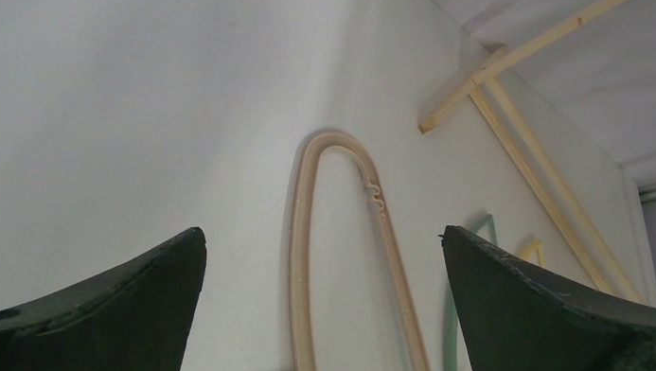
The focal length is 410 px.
Q1. Can you tell how far pixel column 365, row 218 is from the camera in centimetres?
A1. 38.2 cm from the camera.

Q2. Quick one: depth of pixel column 6, row 188 in centimetres?
A2. Its depth is about 23.2 cm.

Q3. What's the 3D distance pixel column 495, row 150 to pixel column 6, row 188 in centimetres?
A3. ~52.9 cm

Q4. How far do you reckon pixel column 40, row 366 is from pixel column 523, row 167 in centimetres?
A4. About 60.2 cm apart.

Q5. Which is at a greater distance from the camera, pixel column 26, row 143 or pixel column 523, row 167?
A5. Pixel column 523, row 167 is farther.

Q6. Not the pixel distance, the real one: how far is pixel column 571, row 62 from pixel column 365, row 218 in centimetres?
A6. approx 47.9 cm

